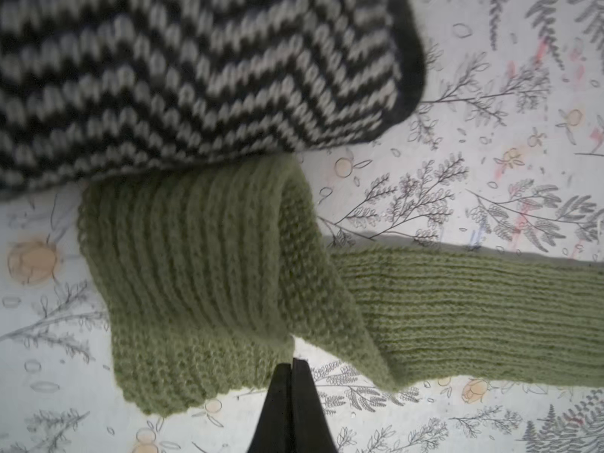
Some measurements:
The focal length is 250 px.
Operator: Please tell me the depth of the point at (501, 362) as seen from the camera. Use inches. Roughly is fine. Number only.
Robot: 6
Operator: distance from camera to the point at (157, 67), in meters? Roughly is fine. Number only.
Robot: 0.06
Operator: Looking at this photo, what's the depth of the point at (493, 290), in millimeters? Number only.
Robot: 153
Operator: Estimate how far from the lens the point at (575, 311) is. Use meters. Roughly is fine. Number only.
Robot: 0.17
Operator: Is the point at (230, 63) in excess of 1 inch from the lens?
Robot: Yes
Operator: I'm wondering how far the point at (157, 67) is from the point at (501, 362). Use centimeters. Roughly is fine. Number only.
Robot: 22
